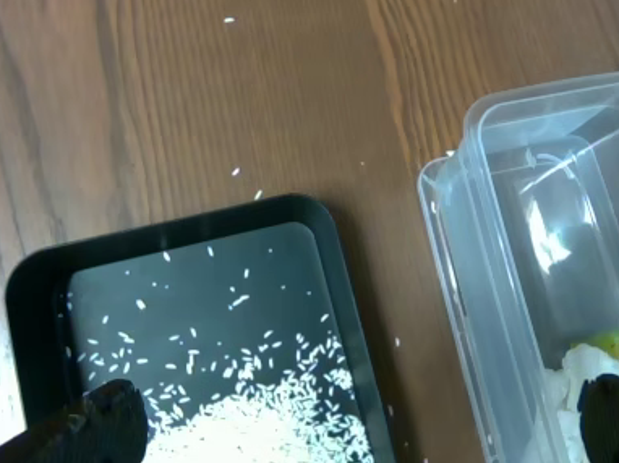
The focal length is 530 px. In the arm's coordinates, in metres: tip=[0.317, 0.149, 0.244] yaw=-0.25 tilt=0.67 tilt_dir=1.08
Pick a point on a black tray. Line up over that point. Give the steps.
Black tray: at (80, 282)
Spot straight below the gripper: (281, 346)
Error right in the image ≈ -0.125 m
Error up in the image ≈ 0.038 m
Image right, in the arm's axes = (cos(yaw), sin(yaw)) = (cos(-0.25), sin(-0.25)) = (0.969, -0.247)
Image up, in the arm's axes = (-sin(yaw), cos(yaw)) = (0.247, 0.969)
Move = error right · image right + error up · image up = -0.125 · (0.969, -0.247) + 0.038 · (0.247, 0.969) = (-0.112, 0.068) m
Goal = tip + move = (0.317, 0.149) + (-0.112, 0.068) = (0.205, 0.217) m
Distance to move = √((-0.112)² + 0.068²) = 0.131 m
Already lined up (within 0.02 m)? 0.131 ≥ 0.02, so no
